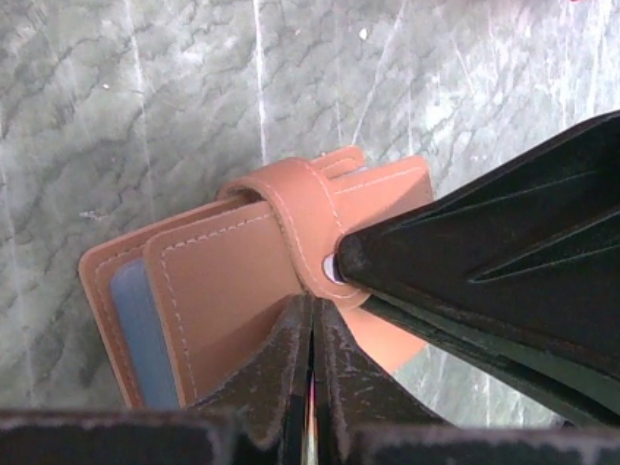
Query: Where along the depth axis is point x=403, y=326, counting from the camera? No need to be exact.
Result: 6 inches
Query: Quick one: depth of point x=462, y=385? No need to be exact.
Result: 10 inches
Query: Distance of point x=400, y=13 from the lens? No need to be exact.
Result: 9 inches
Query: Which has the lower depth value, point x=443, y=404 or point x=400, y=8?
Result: Point x=400, y=8
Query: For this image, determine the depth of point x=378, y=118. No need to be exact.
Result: 8 inches
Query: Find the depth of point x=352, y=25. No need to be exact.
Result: 8 inches
